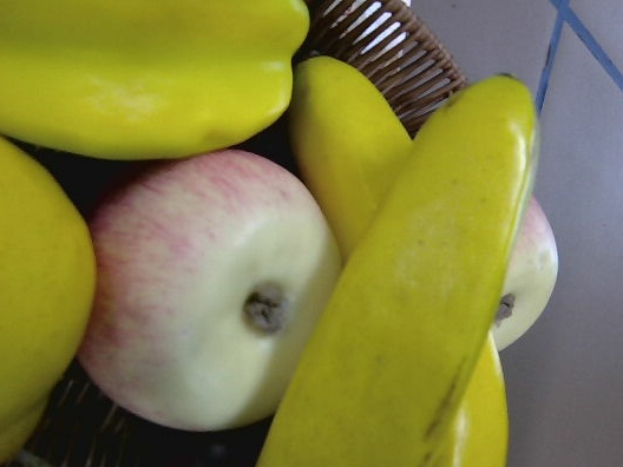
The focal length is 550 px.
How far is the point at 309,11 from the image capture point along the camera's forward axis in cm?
19.5

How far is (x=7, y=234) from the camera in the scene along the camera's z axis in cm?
9.8

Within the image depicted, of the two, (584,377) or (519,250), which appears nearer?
(519,250)

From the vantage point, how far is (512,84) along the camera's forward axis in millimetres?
146

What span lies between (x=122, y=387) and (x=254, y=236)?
4.9 centimetres

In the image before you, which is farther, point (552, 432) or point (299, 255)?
point (552, 432)

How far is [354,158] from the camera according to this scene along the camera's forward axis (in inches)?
6.35

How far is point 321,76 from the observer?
18.2 centimetres

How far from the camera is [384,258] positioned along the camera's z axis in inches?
5.00

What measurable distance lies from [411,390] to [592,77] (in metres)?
0.38

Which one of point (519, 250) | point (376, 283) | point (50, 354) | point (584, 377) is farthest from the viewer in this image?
point (584, 377)

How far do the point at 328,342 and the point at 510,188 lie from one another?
0.182 feet

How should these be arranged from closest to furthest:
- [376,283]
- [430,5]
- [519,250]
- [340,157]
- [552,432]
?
1. [376,283]
2. [340,157]
3. [519,250]
4. [430,5]
5. [552,432]

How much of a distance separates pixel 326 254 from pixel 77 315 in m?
0.07

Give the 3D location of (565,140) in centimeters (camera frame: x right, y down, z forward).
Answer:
(18.3, -6.7, 40.0)

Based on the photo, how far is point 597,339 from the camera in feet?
1.59

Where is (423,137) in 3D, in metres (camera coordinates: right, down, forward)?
(0.028, -0.025, 0.141)

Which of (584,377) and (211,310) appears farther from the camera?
(584,377)

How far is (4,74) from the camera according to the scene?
0.360 feet

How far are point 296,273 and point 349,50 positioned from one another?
0.360ft

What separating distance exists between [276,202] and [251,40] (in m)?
0.04

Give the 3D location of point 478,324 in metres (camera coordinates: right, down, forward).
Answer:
(0.037, 0.020, 0.123)

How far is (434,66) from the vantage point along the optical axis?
224mm
